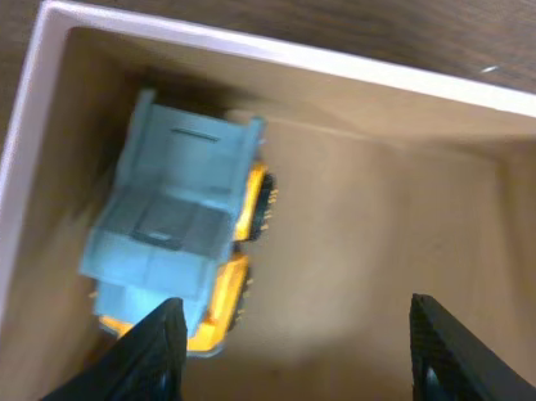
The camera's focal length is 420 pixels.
Does the toy truck at pixel <193, 189> sit farther than 2 cm from the gripper's aim axis? Reply YES or NO. YES
Would the fingertips go beyond being level with the toy truck at pixel <193, 189> if the gripper moved 20 cm the way it points? Reply YES or NO. YES
